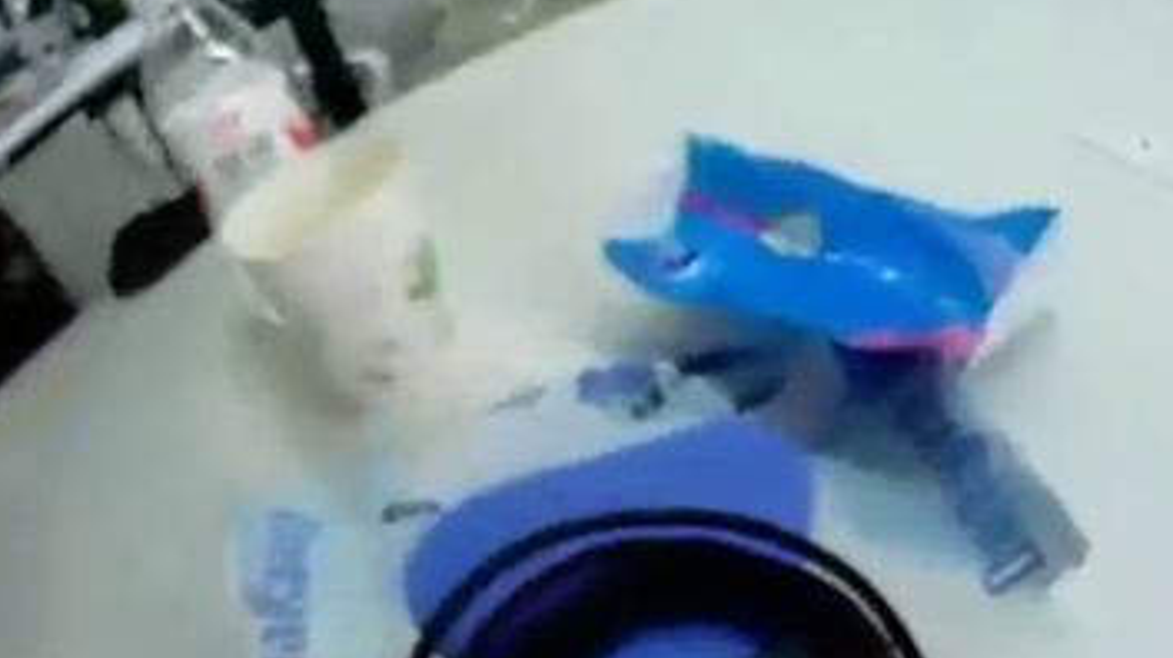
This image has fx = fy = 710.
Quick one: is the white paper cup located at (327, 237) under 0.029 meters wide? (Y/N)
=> N
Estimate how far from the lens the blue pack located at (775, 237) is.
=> approx. 21.3 centimeters
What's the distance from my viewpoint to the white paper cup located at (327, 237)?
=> approx. 18.7 centimeters
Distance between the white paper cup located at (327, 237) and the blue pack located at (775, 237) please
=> approx. 13.8 centimeters
